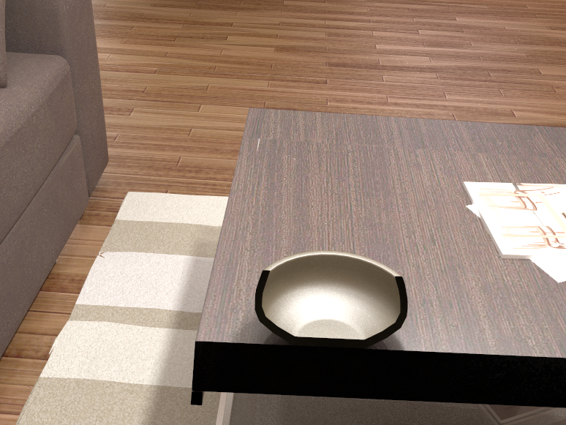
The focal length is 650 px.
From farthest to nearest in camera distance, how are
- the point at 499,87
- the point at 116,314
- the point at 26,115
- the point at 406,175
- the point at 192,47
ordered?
the point at 192,47 → the point at 499,87 → the point at 116,314 → the point at 26,115 → the point at 406,175

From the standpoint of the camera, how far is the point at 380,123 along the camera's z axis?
1487 mm

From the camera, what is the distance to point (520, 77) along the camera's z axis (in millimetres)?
3445

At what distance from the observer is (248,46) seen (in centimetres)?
367

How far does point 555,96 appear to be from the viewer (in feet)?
10.7

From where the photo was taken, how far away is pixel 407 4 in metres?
4.62

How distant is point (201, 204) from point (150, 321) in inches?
23.7

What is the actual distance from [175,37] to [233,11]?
0.67m

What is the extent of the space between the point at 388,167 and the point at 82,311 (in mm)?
924

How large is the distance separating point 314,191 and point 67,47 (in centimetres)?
102

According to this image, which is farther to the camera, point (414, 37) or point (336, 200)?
point (414, 37)

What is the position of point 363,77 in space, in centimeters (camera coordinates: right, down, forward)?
(41, -69, 334)

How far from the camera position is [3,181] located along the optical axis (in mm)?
1427

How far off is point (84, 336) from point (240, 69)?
2040 millimetres

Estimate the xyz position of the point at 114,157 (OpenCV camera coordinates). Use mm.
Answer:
(-645, -209, 2475)

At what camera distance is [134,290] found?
1809 millimetres

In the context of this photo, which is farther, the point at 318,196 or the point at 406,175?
the point at 406,175

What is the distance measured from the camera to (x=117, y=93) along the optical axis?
3.01 m

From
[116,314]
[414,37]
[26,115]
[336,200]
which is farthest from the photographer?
[414,37]

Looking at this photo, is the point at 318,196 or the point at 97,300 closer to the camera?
the point at 318,196

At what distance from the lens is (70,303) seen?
68.8 inches

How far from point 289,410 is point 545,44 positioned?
3.49 metres

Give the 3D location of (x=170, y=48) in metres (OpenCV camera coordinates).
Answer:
(-0.62, -0.90, 3.58)
